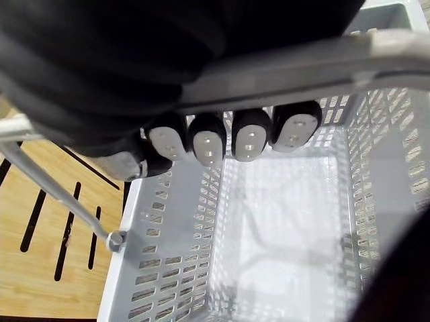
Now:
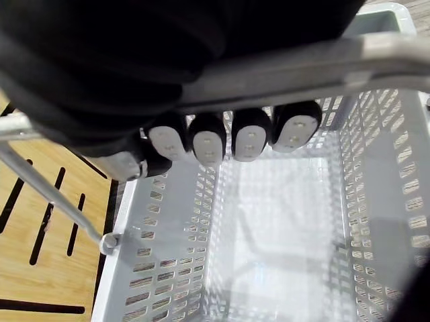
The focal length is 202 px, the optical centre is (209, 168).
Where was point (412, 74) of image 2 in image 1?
on the gripper
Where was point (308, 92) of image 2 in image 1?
on the gripper
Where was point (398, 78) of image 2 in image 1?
on the gripper
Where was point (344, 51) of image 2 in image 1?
on the gripper
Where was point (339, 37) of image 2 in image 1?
on the gripper
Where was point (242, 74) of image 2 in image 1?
on the gripper
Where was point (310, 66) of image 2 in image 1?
on the gripper
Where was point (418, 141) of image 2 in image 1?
out of view
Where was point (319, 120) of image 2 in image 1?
on the gripper
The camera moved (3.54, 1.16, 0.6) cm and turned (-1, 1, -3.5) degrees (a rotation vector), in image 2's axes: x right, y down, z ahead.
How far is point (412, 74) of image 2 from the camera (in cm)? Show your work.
Same point in image 1: it moves with the camera, so can't triangulate
Depth ≈ 5.3 cm
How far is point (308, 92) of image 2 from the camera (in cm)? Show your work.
Same point in image 1: it moves with the camera, so can't triangulate
Depth ≈ 6.0 cm
